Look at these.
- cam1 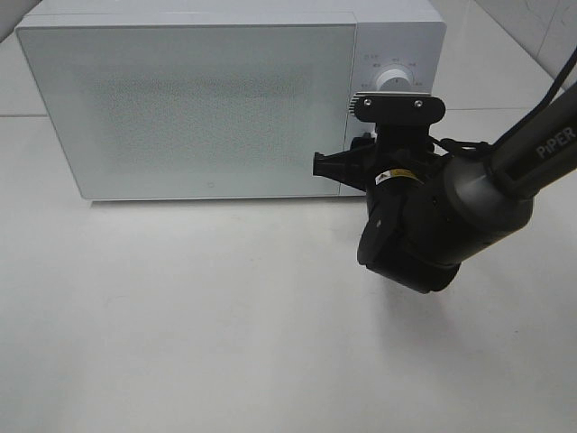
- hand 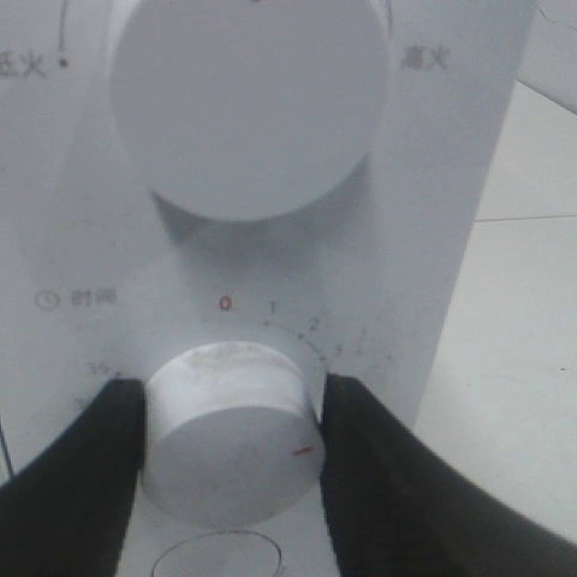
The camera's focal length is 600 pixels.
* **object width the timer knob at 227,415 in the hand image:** 0.03 meters
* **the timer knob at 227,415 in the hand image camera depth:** 0.11 meters
